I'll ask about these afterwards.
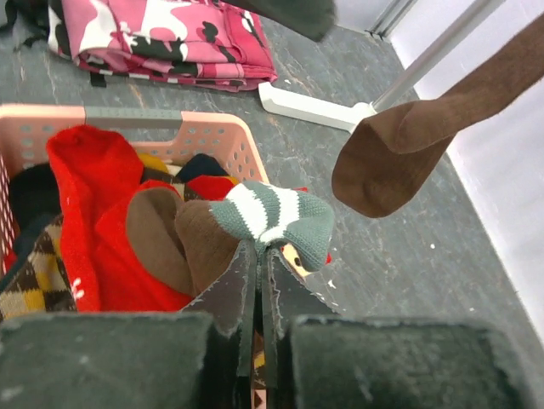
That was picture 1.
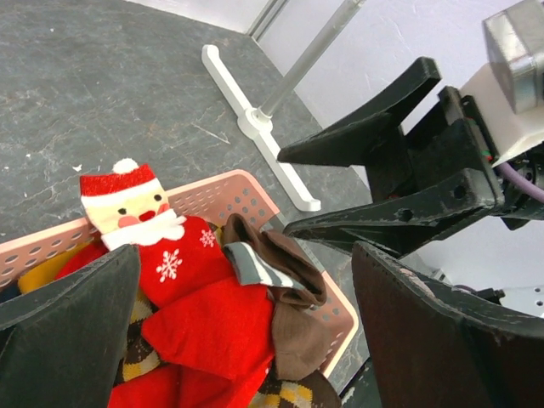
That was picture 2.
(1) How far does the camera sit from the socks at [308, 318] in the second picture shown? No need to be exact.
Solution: 13 in
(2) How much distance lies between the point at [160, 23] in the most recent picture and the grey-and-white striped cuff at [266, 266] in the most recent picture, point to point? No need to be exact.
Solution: 22 in
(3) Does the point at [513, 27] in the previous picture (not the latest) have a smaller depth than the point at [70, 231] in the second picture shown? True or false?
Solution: False
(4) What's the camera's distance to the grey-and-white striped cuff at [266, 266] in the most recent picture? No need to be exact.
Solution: 12 in
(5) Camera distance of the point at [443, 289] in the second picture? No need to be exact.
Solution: 4 in
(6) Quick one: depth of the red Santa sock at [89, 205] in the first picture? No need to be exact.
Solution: 10 in
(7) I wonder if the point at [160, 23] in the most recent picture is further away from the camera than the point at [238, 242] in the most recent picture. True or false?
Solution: True
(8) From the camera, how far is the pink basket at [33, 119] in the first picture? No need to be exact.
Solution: 10 in
